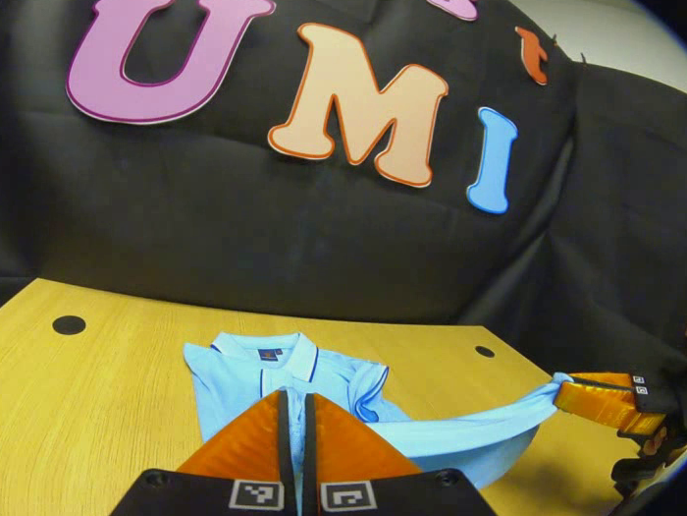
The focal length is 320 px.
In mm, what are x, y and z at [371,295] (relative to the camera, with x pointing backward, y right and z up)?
(-638, 58, -86)

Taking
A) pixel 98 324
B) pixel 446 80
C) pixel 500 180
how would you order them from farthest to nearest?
pixel 500 180 > pixel 446 80 > pixel 98 324

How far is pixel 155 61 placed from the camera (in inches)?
13.19

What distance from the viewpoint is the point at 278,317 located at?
57.5 centimetres

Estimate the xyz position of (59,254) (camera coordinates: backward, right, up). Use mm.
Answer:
(-381, -489, 13)

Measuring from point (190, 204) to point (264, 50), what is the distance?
0.32 meters

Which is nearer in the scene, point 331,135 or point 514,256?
point 331,135

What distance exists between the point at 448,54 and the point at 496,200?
0.40 m

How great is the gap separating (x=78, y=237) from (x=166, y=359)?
0.29 m

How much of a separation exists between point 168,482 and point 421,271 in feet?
2.12

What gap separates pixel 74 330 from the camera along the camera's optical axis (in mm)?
320

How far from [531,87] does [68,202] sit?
1.13 meters

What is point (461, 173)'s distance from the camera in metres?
0.62

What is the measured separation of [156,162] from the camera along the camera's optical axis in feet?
1.33

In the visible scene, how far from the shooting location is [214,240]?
0.48m

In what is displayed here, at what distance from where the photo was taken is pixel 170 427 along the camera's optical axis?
24.7 centimetres

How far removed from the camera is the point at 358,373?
0.43 metres

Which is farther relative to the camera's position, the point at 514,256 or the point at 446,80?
the point at 514,256

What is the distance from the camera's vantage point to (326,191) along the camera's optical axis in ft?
1.73

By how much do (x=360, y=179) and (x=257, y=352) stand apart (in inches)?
14.67

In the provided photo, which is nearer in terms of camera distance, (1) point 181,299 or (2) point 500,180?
(1) point 181,299

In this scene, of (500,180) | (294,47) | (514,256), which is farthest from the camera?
(514,256)

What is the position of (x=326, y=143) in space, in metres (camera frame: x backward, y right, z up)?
(-0.495, -0.024, 0.217)
